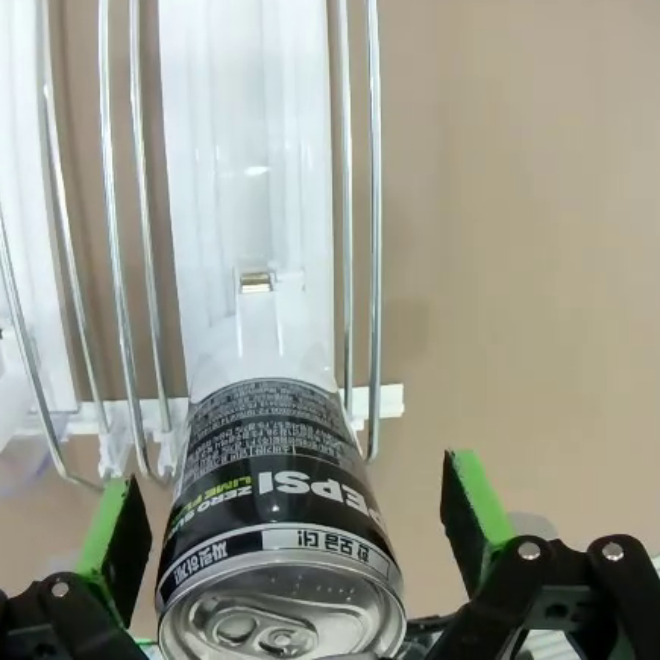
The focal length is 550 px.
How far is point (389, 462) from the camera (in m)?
0.266
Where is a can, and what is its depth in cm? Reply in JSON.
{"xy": [278, 568], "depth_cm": 9.8}
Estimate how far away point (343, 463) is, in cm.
13.2
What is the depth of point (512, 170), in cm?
22.1
